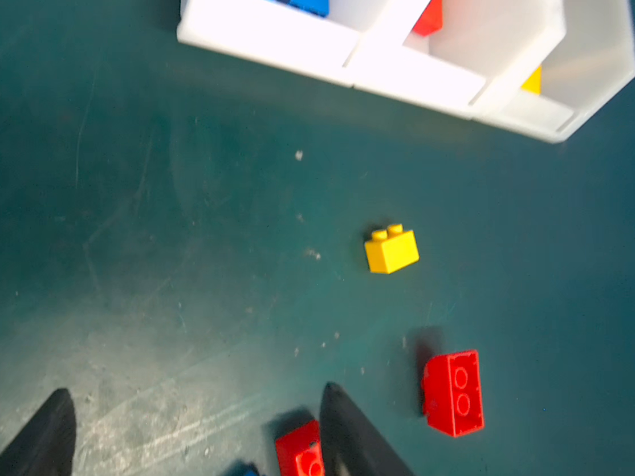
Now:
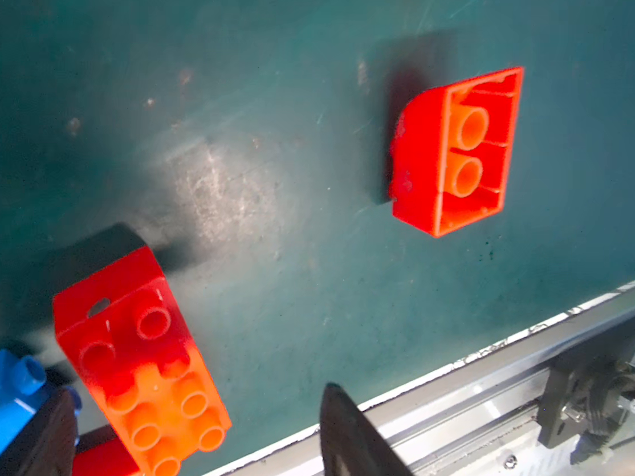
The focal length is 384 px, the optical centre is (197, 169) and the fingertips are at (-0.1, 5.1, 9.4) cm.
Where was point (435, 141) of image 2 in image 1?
[446, 380]
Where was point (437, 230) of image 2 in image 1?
[454, 433]
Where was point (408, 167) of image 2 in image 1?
[434, 394]
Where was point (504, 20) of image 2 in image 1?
[462, 324]
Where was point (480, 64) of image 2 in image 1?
[455, 346]
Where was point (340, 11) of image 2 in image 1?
[393, 313]
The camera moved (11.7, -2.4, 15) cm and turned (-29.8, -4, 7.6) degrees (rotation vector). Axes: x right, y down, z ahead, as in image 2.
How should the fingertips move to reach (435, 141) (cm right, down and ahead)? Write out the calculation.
In image 1: (446, 380)
Lens distortion: small, but non-square pixels can throw off triangulation
Estimated depth ~ 12.0 cm
Right of the camera = (x - centre x) * depth / focal length = (435 - 197) * 12.0 / 384 = 7.4 cm
Down from the camera = (y - centre y) * depth / focal length = (141 - 169) * 12.0 / 384 = -0.9 cm
Offset = (right, down, depth) - fingertips = (7.4, -0.9, 12.0) - (-0.1, 5.1, 9.4) = (7.5, -6.0, 2.6) cm
Between the fingers? no
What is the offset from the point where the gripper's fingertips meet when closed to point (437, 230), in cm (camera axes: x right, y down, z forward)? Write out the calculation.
In image 1: (454, 433)
Lens distortion: small, but non-square pixels can throw off triangulation
Estimated depth ~ 13.0 cm
Right of the camera ~ 8.1 cm
Down from the camera ~ 1.9 cm
Offset = (right, down, depth) - fingertips = (8.1, 1.9, 13.0) - (-0.1, 5.1, 9.4) = (8.2, -3.2, 3.6) cm
Between the fingers? no
